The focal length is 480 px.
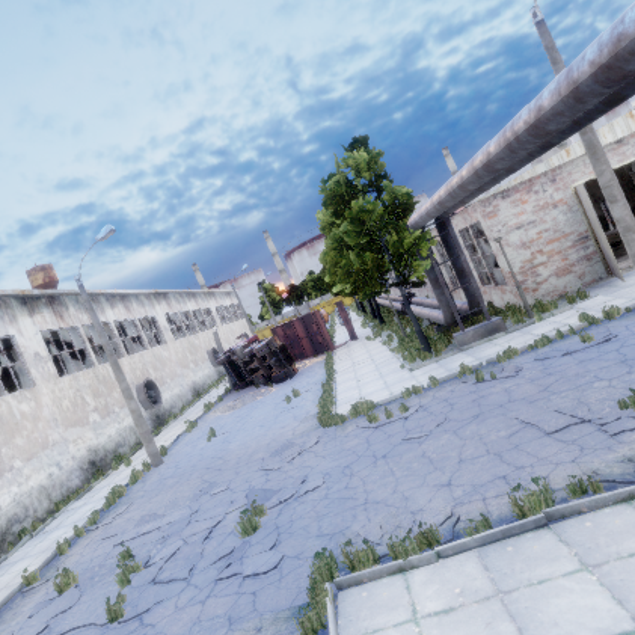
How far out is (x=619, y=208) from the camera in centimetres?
1453

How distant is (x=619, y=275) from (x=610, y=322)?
5.31m

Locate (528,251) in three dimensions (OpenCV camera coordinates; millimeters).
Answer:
(8564, -2712, 21355)

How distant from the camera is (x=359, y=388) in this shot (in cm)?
1946

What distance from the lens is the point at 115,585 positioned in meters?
9.84

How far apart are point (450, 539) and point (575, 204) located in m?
18.2

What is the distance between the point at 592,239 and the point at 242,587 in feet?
64.4

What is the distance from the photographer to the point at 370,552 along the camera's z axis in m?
7.17

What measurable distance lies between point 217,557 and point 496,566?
17.7ft

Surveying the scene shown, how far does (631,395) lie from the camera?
914 cm

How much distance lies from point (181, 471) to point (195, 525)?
6.49 metres

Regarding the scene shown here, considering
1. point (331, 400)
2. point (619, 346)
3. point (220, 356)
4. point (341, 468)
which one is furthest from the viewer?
point (220, 356)

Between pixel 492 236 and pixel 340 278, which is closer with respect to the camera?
pixel 340 278

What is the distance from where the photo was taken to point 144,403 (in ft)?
98.9

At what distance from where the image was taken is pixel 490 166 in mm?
9554

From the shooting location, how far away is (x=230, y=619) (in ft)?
23.6

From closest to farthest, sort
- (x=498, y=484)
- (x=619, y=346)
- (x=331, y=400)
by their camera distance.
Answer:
(x=498, y=484), (x=619, y=346), (x=331, y=400)

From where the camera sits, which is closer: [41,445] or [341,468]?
[341,468]

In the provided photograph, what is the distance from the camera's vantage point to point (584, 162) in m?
21.1

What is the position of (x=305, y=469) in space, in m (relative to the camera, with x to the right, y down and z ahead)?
(-0.38, 3.97, 12.52)

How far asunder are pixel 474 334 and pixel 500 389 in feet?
20.4

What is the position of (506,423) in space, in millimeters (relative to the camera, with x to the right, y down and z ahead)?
(3856, 2232, 10660)

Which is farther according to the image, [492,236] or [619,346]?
[492,236]
